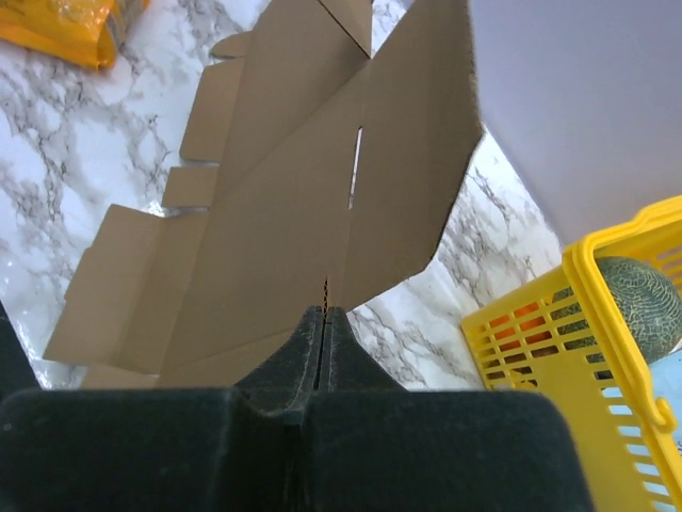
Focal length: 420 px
Prompt: For this image, is the camera closer to the point at 400,445 or not, when compared with the point at 156,265?
1) No
2) Yes
Response: 2)

Prompt: For this image, is the camera closer to the point at 666,48 or not, when compared with the point at 107,315?
1) No
2) Yes
Response: 1)

Prompt: For this image, is the camera closer to the point at 277,403 or not, when compared with the point at 550,469?
1) Yes
2) No
Response: 2)

Prompt: I want to know how far the point at 421,127 is from the point at 400,445.
1) 0.022 m
2) 0.168 m
3) 0.043 m
4) 0.085 m
Response: 2)

Prompt: How far is the point at 421,127 from me, looking through this camera?
1) 0.324 m
2) 0.180 m
3) 0.581 m
Response: 2)

Prompt: Distance of the point at 666,48 relative to the point at 156,265?
1) 0.307 m
2) 1.295 m
3) 0.630 m
4) 0.149 m
Response: 3)

